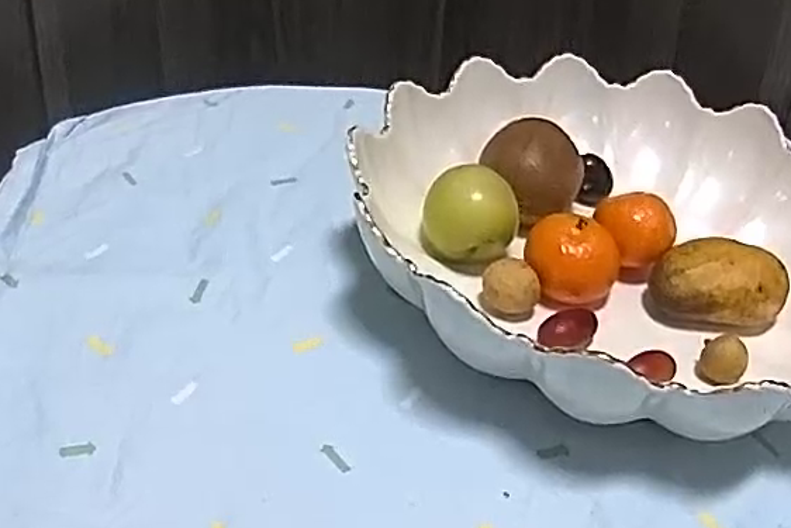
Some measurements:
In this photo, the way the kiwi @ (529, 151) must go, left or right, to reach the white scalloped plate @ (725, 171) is right.
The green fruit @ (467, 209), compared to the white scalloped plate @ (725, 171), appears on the left side in the image.
